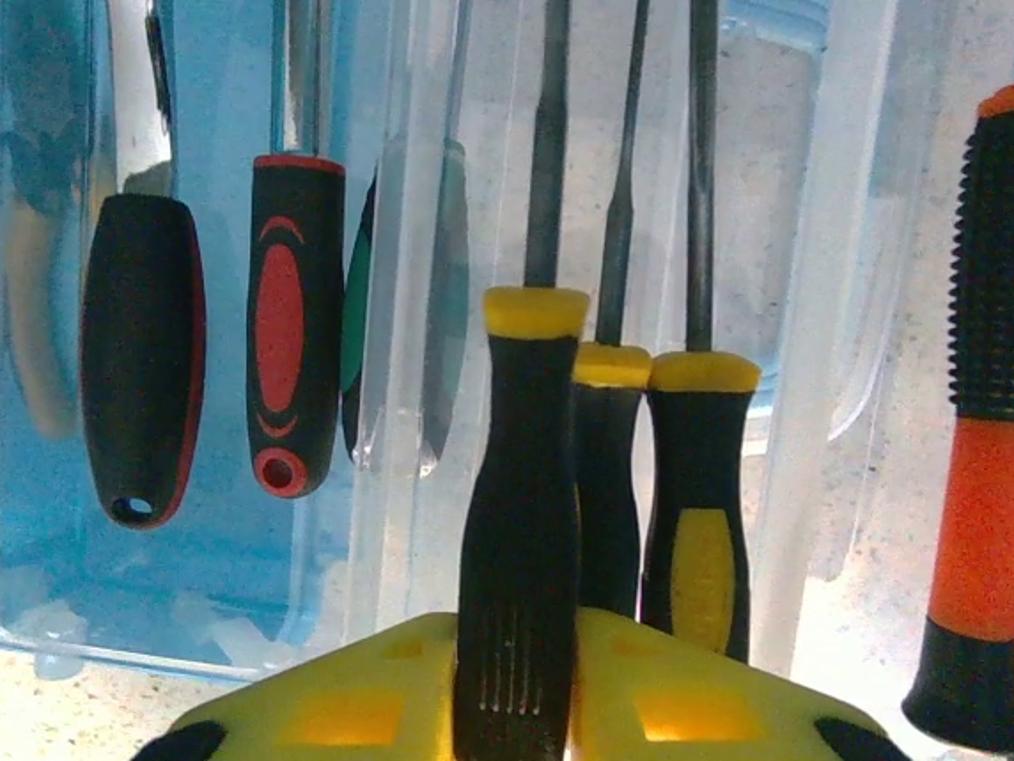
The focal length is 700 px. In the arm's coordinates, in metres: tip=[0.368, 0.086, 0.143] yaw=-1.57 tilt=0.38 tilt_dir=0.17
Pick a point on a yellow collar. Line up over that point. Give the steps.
Yellow collar: pixel (534, 314)
Where the gripper would land: (514, 648)
Offset right in the picture ≈ 0.003 m
Offset up in the picture ≈ 0.044 m
Picture right, in the arm's axes = (cos(yaw), sin(yaw)) = (cos(-1.57), sin(-1.57)) = (0.001, -1.000)
Picture up, in the arm's axes = (-sin(yaw), cos(yaw)) = (1.000, 0.001)
Move = offset right × picture right + offset up × picture up = 0.003 × (0.001, -1.000) + 0.044 × (1.000, 0.001) = (0.044, -0.003) m
New position = tip + move = (0.368, 0.086) + (0.044, -0.003) = (0.412, 0.083) m
Length of the move = √(0.044² + (-0.003)²) = 0.044 m
Lined up to begin with (within 0.02 m)? 0.044 ≥ 0.02, so no
